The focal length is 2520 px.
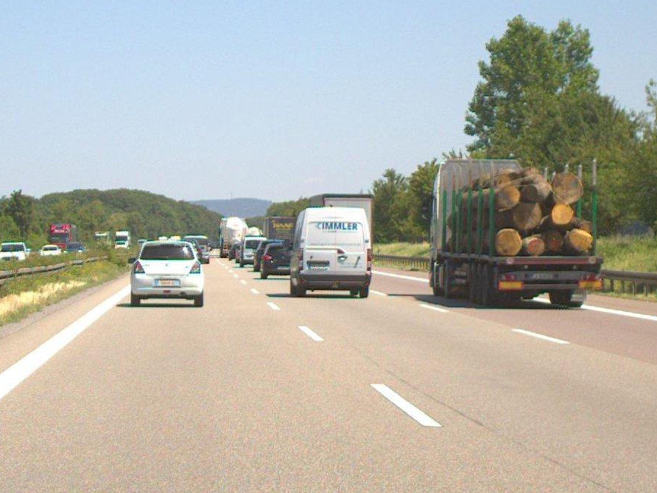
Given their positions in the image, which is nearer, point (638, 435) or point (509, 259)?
point (638, 435)

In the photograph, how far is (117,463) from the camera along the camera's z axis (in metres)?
17.3

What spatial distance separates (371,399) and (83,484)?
8.94 meters

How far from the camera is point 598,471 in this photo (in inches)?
675

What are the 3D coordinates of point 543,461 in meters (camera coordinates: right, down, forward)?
(1.51, 1.50, 17.79)

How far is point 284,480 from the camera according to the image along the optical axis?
16080mm

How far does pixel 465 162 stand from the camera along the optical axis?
7232 cm

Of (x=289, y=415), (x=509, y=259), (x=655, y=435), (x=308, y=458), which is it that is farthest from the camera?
(x=509, y=259)

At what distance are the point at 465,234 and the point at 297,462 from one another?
54.6m

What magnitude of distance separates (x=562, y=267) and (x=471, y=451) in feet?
143

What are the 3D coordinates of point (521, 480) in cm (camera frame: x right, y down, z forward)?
(126, 152, 1656)

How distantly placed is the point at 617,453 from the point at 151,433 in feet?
12.1

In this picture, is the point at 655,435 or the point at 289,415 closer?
the point at 655,435

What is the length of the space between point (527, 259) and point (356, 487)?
42.8m

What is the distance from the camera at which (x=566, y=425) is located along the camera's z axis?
70.4ft

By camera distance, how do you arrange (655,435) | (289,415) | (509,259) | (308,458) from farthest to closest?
(509,259), (289,415), (655,435), (308,458)

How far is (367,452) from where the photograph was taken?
719 inches

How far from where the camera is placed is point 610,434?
20340 mm

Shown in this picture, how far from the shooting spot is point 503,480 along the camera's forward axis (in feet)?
54.0

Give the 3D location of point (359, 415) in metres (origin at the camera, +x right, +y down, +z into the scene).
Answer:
(0.27, 1.47, 22.03)

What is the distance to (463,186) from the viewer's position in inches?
2830

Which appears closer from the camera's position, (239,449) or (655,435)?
(239,449)

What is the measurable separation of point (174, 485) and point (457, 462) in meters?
2.69
